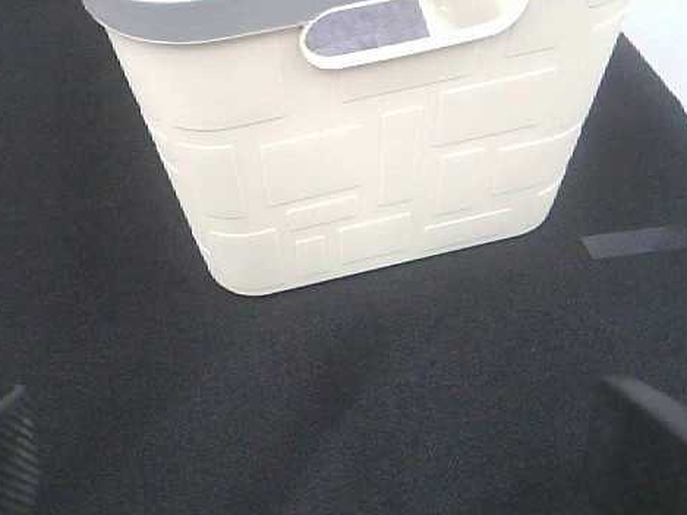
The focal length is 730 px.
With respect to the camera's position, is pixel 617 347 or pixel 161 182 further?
pixel 161 182

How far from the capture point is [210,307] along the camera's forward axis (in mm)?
426

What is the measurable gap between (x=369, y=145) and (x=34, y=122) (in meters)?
0.309

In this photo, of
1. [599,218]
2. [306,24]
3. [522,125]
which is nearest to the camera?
[306,24]

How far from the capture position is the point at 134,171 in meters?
0.497

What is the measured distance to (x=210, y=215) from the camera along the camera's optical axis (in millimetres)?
362

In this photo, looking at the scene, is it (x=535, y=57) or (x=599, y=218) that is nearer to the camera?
(x=535, y=57)

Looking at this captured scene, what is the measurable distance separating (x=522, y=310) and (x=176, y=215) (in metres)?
0.223

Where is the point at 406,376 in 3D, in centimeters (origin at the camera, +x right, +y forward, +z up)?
(3.4, 39.6, -6.4)

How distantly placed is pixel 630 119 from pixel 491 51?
0.242 meters

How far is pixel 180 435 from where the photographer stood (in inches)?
14.83

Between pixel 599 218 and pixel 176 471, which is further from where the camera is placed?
pixel 599 218

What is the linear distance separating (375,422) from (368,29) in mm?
304

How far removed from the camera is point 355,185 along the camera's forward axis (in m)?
0.366

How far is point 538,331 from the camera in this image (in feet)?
1.353

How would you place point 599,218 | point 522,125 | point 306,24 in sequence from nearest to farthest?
point 306,24, point 522,125, point 599,218

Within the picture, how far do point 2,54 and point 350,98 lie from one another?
15.78 inches

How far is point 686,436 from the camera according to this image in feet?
0.294

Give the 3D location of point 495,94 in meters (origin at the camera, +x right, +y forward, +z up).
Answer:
(0.069, 0.338, 0.075)

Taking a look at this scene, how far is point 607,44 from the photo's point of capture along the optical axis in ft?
1.116

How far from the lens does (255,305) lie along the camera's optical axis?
42.7cm

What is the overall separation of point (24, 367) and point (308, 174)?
198mm

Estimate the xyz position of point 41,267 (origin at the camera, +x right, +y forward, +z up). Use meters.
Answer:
(-0.187, 0.448, -0.006)
